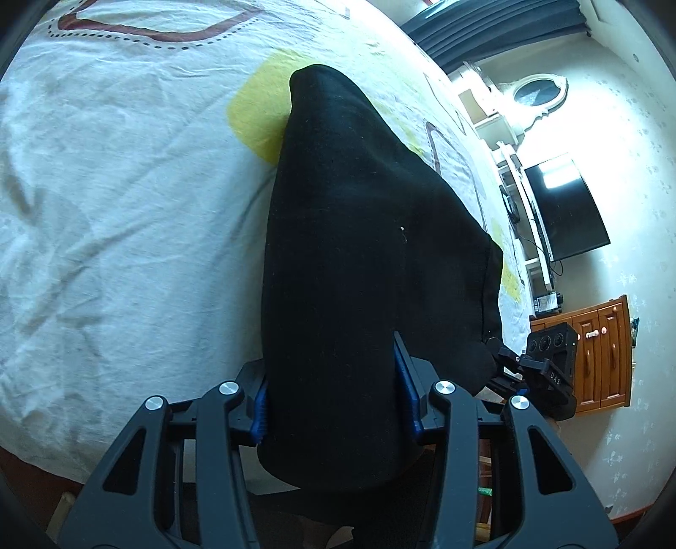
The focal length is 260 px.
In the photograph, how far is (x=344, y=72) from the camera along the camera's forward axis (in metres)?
0.271

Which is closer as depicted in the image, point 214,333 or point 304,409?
point 304,409

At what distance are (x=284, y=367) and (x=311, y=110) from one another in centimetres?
12.2

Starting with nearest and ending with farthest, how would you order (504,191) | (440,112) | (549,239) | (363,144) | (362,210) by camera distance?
(362,210), (363,144), (440,112), (549,239), (504,191)

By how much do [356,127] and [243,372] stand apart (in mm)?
133

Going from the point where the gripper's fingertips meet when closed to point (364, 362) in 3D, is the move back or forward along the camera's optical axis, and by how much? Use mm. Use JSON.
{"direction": "back", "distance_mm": 46}

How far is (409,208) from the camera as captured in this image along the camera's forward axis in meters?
0.145

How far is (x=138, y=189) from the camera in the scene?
0.096 m

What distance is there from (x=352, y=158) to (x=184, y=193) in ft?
0.287

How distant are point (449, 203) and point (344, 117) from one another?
0.426 feet

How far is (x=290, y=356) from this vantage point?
83 mm

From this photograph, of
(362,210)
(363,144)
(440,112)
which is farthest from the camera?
(440,112)

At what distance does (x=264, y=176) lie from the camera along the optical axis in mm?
152

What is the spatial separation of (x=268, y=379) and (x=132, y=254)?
8.2 centimetres

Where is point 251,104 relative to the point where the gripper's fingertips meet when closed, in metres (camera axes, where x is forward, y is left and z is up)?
(0.027, 0.063, 0.161)

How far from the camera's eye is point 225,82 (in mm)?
145

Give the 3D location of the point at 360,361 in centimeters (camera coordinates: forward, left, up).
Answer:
(8.5, -0.8, -2.9)

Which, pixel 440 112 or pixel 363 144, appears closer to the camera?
pixel 363 144

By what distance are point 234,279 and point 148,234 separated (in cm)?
5.0

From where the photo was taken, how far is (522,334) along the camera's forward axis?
57.4cm

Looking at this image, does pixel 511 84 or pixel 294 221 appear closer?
pixel 294 221

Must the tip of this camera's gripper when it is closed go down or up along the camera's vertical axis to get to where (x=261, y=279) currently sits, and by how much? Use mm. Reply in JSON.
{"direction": "up", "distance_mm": 32}

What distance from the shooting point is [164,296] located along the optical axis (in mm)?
99

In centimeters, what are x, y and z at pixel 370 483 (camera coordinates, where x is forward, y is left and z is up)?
(6.8, -1.1, -7.2)

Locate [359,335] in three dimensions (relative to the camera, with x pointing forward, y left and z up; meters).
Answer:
(0.087, -0.008, -0.021)

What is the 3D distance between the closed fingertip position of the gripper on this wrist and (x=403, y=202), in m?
0.083

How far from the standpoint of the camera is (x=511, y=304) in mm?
511
